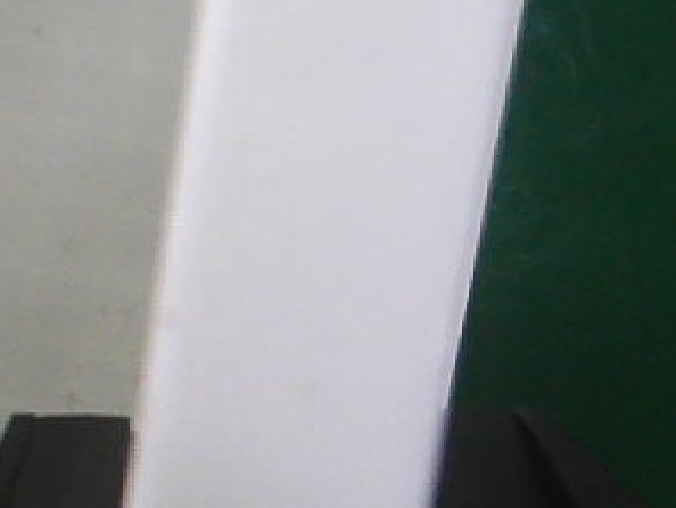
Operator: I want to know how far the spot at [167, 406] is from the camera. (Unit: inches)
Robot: It's about 3.0 in away.
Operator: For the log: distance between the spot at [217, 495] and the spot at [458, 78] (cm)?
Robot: They're about 3.2 cm apart.
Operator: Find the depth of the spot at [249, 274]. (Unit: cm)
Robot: 7.6 cm, roughly.
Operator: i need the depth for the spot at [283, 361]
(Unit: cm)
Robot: Roughly 7.6 cm.
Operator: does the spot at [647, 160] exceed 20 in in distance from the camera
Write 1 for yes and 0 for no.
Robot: 0
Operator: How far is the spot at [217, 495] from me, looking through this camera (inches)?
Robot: The depth is 3.0 in.
